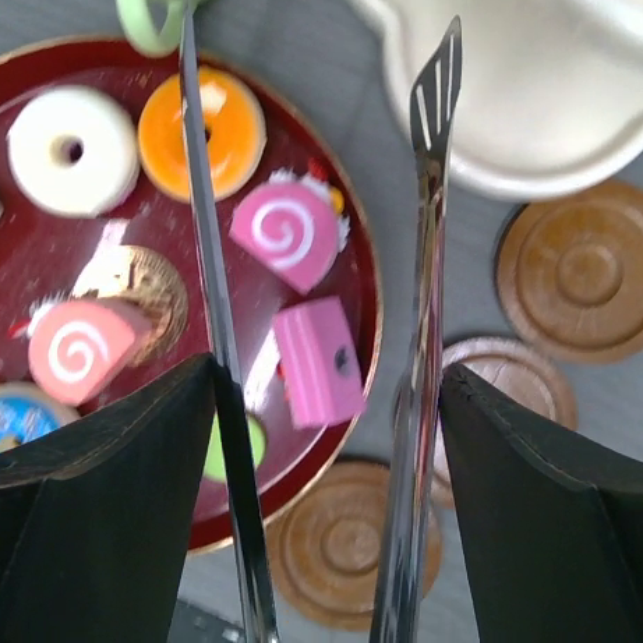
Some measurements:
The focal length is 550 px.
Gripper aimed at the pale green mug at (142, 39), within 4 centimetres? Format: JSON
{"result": false}
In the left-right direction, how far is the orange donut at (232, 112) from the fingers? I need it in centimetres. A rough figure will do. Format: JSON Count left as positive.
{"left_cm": 5}
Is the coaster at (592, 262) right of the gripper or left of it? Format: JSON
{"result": "right"}
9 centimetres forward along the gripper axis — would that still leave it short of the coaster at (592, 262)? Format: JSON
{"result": true}
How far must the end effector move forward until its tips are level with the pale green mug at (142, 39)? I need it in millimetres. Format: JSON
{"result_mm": 166}
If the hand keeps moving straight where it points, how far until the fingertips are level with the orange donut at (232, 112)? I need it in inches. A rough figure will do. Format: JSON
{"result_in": 7}
